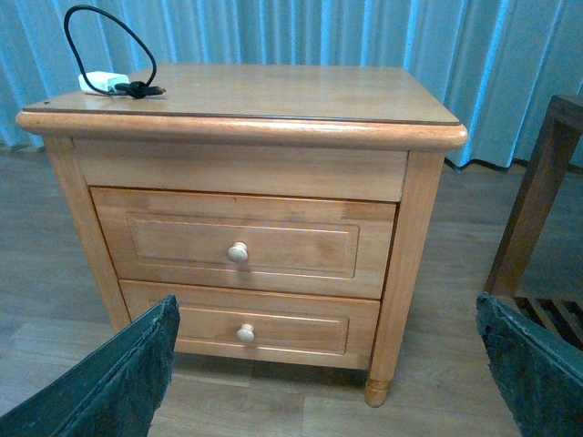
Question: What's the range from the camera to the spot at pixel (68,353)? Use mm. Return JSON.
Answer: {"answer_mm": 716}

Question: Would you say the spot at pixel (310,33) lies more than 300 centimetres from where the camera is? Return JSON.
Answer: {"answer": false}

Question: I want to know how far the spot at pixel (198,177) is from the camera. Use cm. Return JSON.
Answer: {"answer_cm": 41.2}

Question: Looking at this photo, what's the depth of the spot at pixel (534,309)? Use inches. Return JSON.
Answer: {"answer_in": 29.7}

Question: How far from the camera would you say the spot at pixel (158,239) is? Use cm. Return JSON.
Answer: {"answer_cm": 47.0}

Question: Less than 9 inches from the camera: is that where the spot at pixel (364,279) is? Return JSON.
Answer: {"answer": false}

